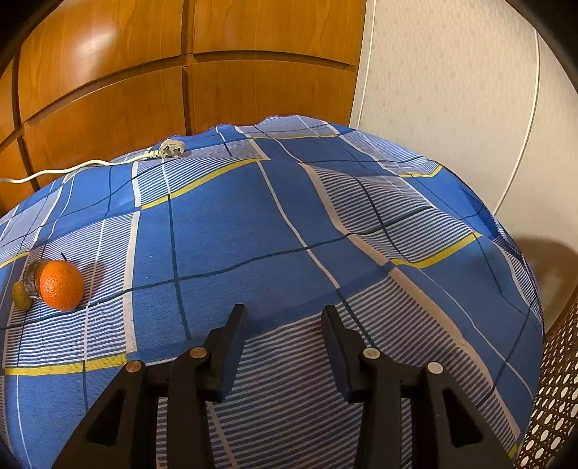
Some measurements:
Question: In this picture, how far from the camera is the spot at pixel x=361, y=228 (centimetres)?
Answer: That's 19 cm.

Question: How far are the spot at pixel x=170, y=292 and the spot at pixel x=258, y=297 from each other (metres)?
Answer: approx 0.06 m

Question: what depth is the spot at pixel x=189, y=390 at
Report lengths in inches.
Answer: Somewhere near 2 in.

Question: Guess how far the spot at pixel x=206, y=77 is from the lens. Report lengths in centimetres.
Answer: The depth is 30 cm.

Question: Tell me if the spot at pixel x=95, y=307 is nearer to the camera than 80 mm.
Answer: No.

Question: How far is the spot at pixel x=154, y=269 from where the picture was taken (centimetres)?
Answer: Approximately 14 cm.

